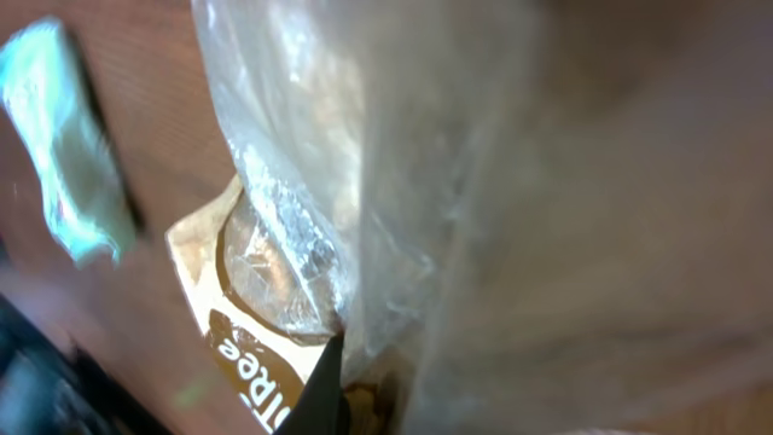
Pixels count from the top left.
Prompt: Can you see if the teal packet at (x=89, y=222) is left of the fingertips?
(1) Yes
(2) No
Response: 1

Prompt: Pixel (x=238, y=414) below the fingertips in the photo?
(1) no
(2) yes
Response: 2

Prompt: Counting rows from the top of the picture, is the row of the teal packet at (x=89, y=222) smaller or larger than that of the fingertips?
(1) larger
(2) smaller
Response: 2

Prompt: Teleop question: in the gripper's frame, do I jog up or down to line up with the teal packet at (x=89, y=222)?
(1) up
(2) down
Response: 2

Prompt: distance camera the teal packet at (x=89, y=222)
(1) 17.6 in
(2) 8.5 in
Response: 2

